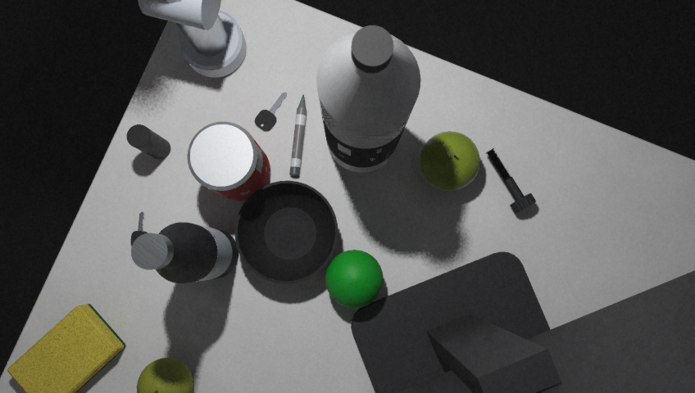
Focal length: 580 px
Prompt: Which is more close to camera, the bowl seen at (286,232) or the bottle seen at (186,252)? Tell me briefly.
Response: Looks like the bottle.

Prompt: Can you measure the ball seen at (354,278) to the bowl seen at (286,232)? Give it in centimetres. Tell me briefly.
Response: Around 11.6 cm.

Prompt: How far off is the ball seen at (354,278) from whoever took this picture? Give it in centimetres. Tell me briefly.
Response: About 63.3 cm.

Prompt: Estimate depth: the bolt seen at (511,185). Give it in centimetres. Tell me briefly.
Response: 69.1 cm, roughly.

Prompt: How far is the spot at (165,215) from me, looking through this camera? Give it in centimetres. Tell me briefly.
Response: Looks like 70.8 cm.

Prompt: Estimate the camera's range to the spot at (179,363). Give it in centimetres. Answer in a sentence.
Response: That's 65.7 cm.

